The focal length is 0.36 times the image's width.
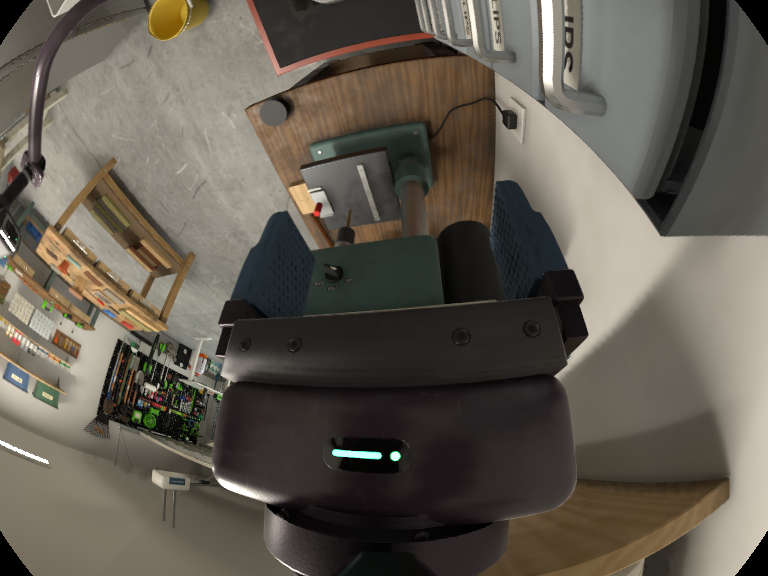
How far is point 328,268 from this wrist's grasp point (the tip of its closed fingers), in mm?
311

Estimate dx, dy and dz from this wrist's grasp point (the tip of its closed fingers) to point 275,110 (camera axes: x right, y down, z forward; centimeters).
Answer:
(-29.1, -43.8, 45.0)

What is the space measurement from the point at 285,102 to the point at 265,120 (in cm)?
7.3

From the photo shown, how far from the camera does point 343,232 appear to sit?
0.564 meters

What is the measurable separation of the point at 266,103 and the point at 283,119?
2.67 inches

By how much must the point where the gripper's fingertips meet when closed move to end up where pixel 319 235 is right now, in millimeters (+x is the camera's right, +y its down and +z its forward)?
(-253, -171, 895)

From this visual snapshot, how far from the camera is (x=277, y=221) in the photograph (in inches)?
4.61

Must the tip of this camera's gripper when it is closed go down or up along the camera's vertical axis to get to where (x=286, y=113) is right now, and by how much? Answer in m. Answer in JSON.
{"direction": "up", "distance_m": 0.429}

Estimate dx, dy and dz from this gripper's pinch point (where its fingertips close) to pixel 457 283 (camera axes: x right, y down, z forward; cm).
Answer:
(10.7, 2.4, 27.7)

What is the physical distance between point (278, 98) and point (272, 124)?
2.99 inches

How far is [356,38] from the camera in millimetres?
399

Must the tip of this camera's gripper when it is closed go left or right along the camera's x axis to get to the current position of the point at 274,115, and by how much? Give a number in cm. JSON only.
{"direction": "left", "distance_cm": 29.7}

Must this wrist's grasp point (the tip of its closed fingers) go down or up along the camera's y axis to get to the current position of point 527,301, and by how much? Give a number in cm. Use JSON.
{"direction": "down", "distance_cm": 3.5}

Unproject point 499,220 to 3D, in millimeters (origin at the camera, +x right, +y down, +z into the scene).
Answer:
(49, -29, 107)

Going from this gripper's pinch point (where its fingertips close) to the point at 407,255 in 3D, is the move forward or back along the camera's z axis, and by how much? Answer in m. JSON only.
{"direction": "forward", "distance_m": 0.309}

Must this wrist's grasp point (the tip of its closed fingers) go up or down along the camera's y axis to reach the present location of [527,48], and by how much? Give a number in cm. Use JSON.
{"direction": "up", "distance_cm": 6.1}

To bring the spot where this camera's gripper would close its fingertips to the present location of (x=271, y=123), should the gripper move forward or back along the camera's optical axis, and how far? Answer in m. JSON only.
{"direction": "forward", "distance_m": 0.482}

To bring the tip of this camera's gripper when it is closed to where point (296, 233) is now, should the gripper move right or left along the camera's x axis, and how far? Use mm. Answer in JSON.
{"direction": "left", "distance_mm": 48}

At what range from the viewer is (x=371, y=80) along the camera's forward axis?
54.7 cm

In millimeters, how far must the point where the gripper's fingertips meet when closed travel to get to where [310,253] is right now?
48
